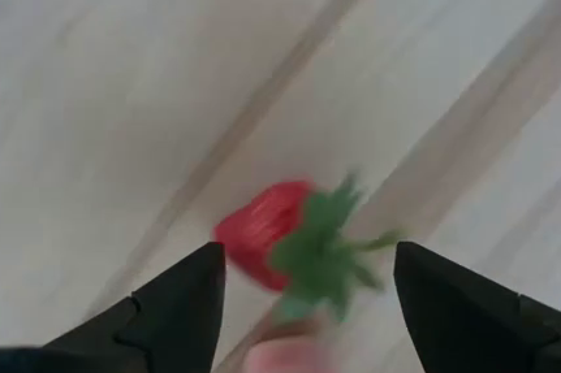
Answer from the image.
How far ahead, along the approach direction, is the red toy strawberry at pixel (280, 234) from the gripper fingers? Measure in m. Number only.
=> 0.015
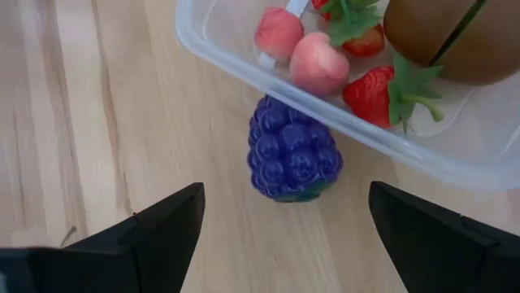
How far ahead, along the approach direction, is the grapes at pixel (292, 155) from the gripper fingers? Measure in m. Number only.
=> 0.017
